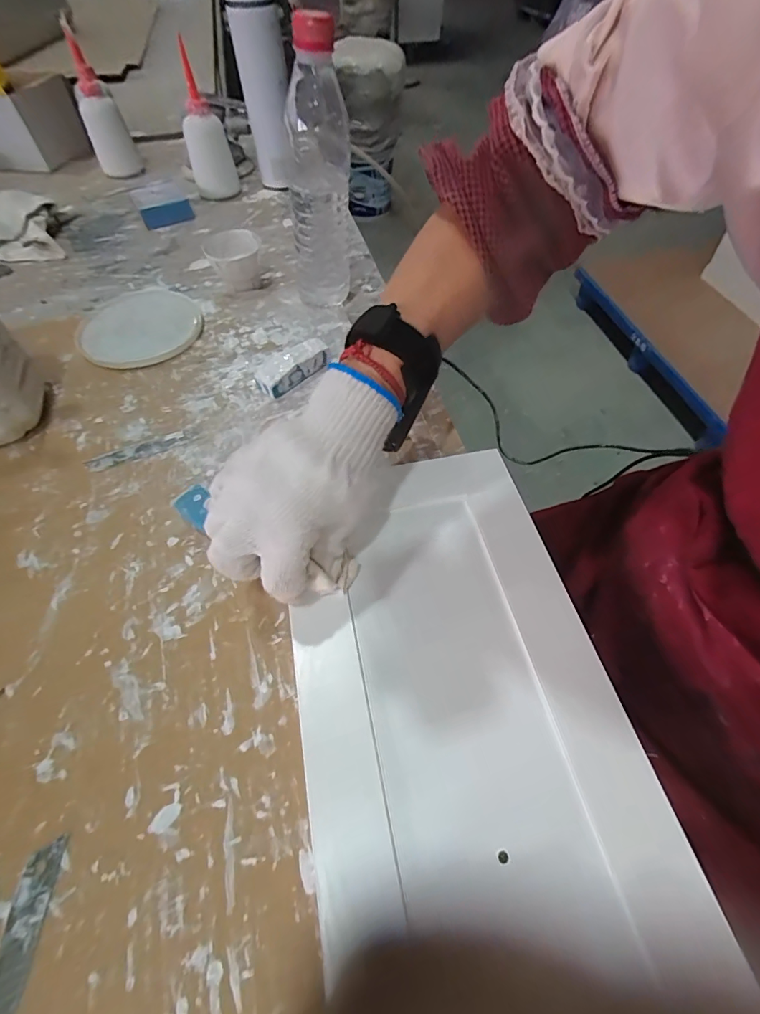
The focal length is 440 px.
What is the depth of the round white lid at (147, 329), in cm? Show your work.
Edges: (78, 345), (202, 314)
True size ~ 13.8 cm
Size in the image = sqrt((202 - 78)**2 + (345 - 314)**2) = 128 px
Depth = focal length * true size / size in the image = 440 * 13.8 / 128 = 47.4 cm
